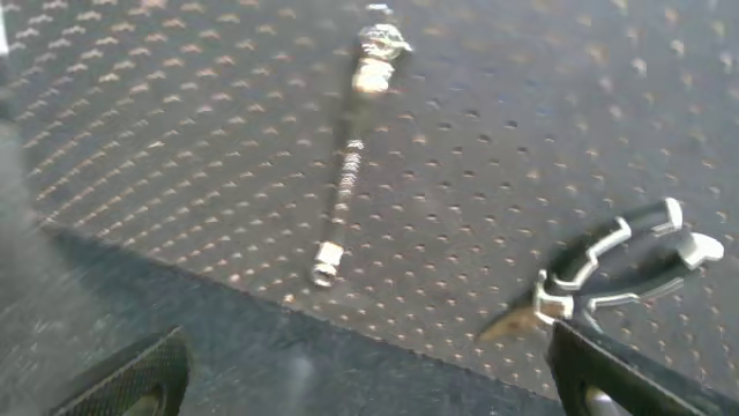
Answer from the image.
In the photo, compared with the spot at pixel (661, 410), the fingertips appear higher.
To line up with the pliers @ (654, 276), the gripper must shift right.
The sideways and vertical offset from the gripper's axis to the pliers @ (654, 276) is 17.9 cm right and 7.0 cm down.
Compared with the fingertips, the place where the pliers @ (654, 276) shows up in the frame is higher.
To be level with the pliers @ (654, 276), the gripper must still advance 13.4 cm.
